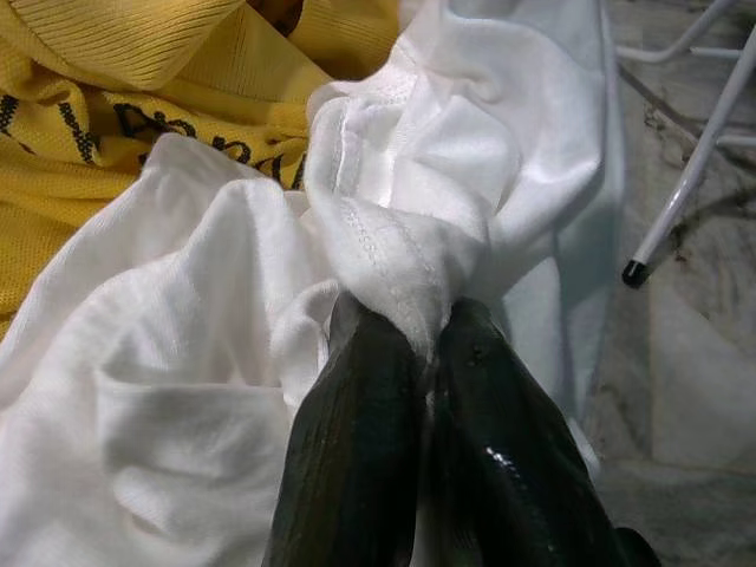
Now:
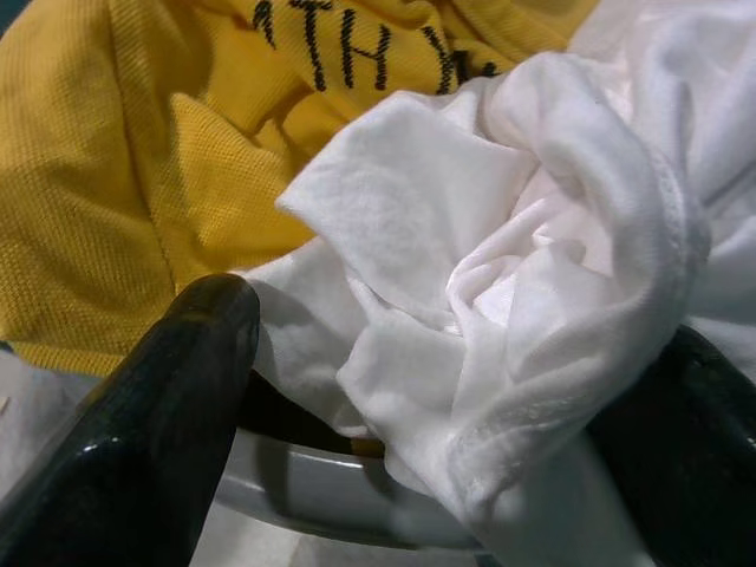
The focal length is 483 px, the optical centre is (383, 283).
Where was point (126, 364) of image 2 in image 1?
on the gripper
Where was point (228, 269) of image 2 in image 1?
out of view
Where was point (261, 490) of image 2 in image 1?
out of view
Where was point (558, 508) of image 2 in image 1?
out of view
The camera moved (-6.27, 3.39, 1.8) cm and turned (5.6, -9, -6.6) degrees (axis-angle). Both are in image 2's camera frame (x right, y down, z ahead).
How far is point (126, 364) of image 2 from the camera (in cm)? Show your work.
Match in image 1: it moves with the camera, so can't triangulate
Depth ≈ 6.5 cm
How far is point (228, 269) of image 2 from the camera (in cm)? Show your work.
Match in image 1: out of view, so can't triangulate
Depth ≈ 13.0 cm
